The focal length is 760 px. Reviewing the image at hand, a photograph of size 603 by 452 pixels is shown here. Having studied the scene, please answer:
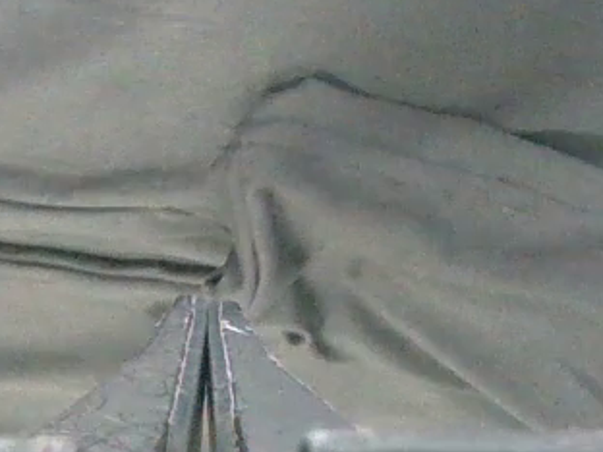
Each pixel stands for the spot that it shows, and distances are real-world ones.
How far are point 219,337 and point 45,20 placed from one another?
106 millimetres

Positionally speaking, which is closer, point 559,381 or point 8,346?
point 559,381

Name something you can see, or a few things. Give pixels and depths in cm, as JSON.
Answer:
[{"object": "black cloth", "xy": [379, 240], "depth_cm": 21.0}]

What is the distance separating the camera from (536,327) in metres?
0.221

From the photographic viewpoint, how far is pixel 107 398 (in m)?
0.090

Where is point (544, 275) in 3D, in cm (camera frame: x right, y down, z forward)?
(6.4, 1.3, 21.1)

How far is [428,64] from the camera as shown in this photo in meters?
0.186

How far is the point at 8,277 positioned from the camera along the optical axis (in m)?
0.250

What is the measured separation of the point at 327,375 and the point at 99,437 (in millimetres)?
165

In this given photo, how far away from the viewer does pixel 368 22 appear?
180 mm

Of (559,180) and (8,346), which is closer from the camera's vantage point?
(559,180)

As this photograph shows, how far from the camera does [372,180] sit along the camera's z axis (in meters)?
0.203

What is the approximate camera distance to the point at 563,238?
0.683 ft

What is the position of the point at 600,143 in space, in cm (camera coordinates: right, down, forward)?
(7.2, -2.0, 19.3)

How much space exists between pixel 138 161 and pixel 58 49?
0.038 meters

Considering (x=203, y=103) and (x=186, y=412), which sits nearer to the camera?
(x=186, y=412)

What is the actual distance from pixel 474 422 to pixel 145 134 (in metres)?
0.134

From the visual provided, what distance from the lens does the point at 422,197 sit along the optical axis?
0.205m
